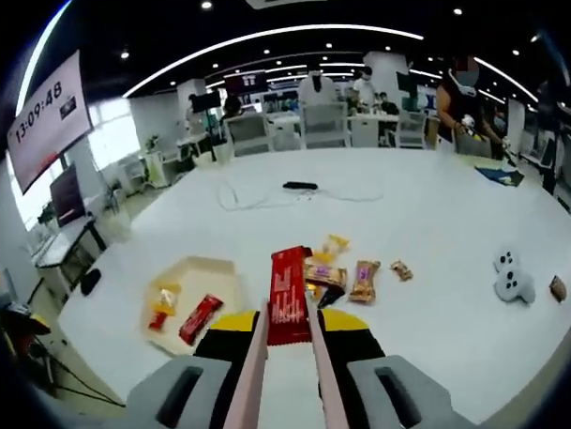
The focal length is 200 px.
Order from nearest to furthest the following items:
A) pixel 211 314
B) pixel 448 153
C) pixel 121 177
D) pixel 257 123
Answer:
pixel 211 314 < pixel 448 153 < pixel 257 123 < pixel 121 177

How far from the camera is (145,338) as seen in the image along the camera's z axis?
0.235 meters

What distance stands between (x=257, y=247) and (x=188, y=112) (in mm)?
4455

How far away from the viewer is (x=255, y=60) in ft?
14.554

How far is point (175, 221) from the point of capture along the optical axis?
1.891ft

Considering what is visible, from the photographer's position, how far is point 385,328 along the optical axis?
0.223m

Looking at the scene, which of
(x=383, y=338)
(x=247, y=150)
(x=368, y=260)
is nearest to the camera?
(x=383, y=338)

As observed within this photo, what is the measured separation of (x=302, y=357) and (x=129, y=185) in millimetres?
4852

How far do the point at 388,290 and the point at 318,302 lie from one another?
0.390 feet

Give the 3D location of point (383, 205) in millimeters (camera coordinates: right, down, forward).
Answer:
(265, -26, 488)

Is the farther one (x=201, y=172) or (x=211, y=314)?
(x=201, y=172)

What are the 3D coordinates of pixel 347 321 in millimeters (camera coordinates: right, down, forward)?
(29, 50, 80)

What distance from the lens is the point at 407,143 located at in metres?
2.253

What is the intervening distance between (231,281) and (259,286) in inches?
2.12

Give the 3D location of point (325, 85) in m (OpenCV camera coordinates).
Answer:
(0.459, -1.499, 1.923)

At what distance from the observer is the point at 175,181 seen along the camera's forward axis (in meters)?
3.508

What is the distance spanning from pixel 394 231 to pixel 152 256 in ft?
1.978

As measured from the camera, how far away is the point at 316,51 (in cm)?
414.4

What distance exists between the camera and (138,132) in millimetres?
3900

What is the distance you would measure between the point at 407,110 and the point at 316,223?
12.300 feet

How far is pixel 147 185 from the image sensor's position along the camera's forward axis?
3651 millimetres

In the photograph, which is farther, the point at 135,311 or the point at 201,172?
the point at 201,172

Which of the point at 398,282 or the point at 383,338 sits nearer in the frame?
the point at 383,338
